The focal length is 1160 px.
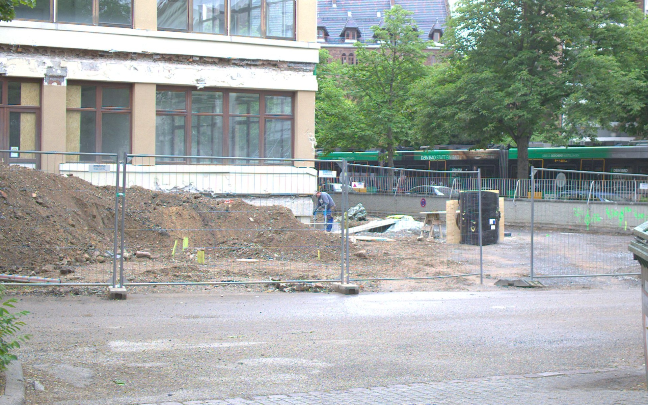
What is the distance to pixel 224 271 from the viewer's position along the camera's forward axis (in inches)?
765

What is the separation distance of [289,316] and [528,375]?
508cm

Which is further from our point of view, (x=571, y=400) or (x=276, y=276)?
(x=276, y=276)

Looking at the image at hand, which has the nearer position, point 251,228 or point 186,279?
point 186,279

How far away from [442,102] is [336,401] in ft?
136

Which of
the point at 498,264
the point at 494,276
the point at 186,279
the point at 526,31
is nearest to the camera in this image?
the point at 186,279

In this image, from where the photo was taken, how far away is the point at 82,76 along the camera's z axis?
35303mm

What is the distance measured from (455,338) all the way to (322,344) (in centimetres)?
153

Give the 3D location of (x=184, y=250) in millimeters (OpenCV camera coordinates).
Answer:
(-2753, 1031, 23200)

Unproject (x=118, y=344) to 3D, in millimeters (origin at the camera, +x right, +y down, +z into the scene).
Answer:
(-1995, 1426, 11336)

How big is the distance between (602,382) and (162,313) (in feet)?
21.5

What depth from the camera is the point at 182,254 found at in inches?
916

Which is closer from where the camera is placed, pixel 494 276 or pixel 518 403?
pixel 518 403

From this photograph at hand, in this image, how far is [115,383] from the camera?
9.08 metres

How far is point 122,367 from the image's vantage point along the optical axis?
9871mm

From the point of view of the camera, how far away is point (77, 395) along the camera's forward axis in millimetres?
8399

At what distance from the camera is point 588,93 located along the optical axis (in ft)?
148

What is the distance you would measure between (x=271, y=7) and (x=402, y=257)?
15500 millimetres

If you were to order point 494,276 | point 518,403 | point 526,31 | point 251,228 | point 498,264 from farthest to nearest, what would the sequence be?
1. point 526,31
2. point 251,228
3. point 498,264
4. point 494,276
5. point 518,403

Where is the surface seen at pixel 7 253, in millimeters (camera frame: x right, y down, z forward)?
(-5455, 948, 20051)

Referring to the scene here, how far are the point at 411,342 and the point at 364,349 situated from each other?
0.81 m

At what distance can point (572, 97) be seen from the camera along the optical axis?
1878 inches

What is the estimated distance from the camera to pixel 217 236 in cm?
2578
